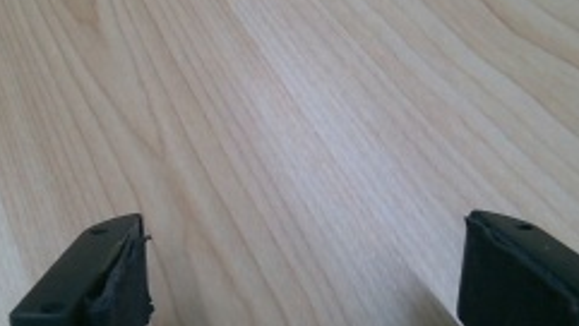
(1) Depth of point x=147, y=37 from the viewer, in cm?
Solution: 15.0 cm from the camera.
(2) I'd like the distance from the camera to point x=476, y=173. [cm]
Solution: About 12.8 cm from the camera.
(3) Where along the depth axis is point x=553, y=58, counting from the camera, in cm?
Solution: The depth is 15.2 cm.
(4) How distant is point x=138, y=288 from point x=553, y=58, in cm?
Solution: Roughly 13.0 cm.
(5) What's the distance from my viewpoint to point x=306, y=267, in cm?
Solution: Maybe 11.2 cm.
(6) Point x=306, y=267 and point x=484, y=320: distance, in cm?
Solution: About 3.9 cm.
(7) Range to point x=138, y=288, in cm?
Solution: Looks like 8.3 cm.
